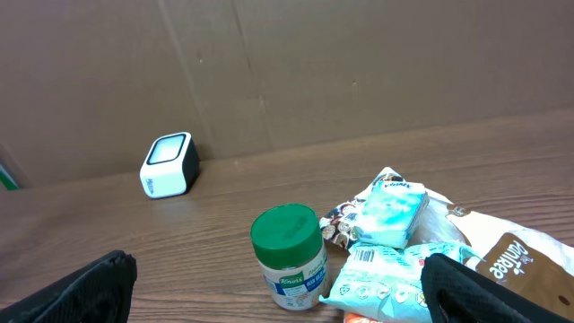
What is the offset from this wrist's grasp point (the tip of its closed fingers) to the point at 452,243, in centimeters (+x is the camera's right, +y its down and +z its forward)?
(13.4, 3.2, 13.6)

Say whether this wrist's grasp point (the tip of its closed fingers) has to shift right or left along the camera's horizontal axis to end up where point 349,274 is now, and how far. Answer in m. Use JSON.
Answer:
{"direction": "right", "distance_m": 0.059}

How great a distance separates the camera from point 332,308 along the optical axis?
10.93 inches

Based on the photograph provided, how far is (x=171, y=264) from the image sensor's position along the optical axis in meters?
0.389

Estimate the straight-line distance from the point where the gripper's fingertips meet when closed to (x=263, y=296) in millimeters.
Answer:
241

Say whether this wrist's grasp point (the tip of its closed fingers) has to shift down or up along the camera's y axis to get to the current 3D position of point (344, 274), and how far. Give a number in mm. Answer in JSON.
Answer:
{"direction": "down", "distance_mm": 69}

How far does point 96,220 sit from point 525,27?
834mm

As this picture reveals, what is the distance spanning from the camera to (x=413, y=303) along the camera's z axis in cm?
20.9

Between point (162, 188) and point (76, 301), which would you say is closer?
point (76, 301)

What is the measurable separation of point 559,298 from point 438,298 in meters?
0.223

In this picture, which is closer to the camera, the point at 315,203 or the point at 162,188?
the point at 315,203

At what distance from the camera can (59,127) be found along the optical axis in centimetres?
74.2

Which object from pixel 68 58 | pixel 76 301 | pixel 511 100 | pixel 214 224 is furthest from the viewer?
pixel 68 58

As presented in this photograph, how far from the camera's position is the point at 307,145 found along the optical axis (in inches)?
25.05

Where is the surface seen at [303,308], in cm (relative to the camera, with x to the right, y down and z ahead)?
(1.8, 14.1, 27.6)

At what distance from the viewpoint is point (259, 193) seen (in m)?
0.503

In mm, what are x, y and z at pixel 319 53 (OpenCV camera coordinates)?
(67, -202, 549)

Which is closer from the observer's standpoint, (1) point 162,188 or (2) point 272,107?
(1) point 162,188

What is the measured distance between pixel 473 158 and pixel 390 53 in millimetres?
231

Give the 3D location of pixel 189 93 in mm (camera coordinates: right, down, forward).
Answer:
(-206, -145, 632)

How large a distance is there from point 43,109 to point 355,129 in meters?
0.766

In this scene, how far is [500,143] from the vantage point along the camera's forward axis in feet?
1.525

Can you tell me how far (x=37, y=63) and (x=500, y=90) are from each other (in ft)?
3.208

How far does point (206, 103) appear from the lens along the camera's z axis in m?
0.636

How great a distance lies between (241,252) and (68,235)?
0.368 meters

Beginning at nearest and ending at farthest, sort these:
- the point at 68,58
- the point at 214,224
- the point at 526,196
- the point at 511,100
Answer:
the point at 526,196 < the point at 214,224 < the point at 511,100 < the point at 68,58

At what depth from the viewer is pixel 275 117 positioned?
624 mm
